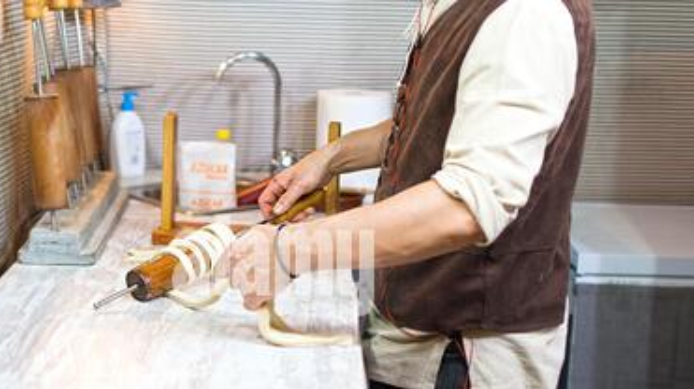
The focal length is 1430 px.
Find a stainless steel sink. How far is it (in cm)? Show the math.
Pixel: (156, 191)
Opposite edges: (122, 189), (266, 176)
Span in the image = √((266 − 122)² + (189 − 176)²) = 145 px
Physical span ≈ 36.8 cm
Distance from the camera = focal length × physical span ÷ span in the image = 1430 × 36.8 ÷ 145 = 362.9 cm
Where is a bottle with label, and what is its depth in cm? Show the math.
Pixel: (130, 141)
Opposite edges: (128, 92), (128, 178)
Span in the image = 178 − 92 = 86 px
Physical span ≈ 22.1 cm
Distance from the camera = focal length × physical span ÷ span in the image = 1430 × 22.1 ÷ 86 = 367.5 cm
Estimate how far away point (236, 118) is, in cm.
378.7
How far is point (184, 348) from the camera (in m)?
2.595
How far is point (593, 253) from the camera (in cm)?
321.4
